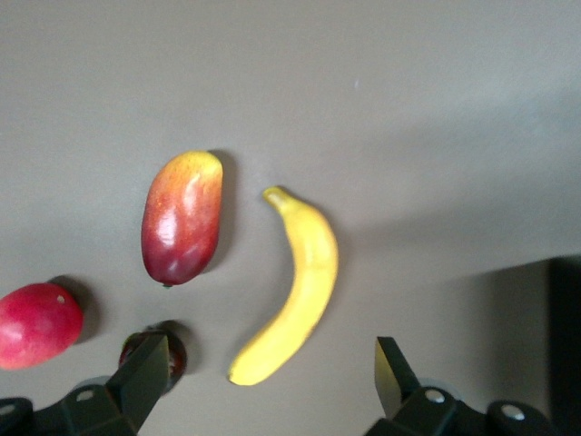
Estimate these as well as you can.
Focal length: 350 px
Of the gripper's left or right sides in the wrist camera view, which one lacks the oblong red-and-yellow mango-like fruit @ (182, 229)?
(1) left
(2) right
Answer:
(2)
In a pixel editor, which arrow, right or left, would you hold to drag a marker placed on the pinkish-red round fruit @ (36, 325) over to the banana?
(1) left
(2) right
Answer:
(2)
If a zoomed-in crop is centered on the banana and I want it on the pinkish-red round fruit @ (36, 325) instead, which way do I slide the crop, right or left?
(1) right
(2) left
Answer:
(2)
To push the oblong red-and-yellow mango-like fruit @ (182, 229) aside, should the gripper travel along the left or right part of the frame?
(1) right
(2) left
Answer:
(2)
